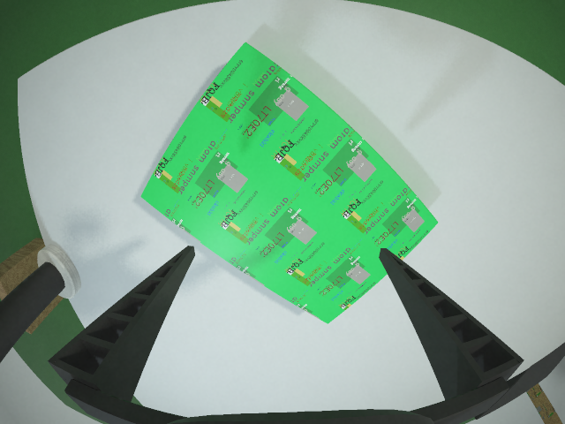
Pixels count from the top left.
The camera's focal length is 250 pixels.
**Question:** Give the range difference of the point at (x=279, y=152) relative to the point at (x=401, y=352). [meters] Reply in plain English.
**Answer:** Approximately -0.139 meters.

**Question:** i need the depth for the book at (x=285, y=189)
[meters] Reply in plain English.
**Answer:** Roughly 0.193 meters.

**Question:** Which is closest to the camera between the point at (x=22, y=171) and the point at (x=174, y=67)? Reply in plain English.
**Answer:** The point at (x=174, y=67), it seems.

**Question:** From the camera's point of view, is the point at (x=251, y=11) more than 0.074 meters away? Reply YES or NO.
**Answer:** YES

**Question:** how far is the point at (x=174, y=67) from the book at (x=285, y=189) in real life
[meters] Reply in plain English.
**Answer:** About 0.152 meters apart.

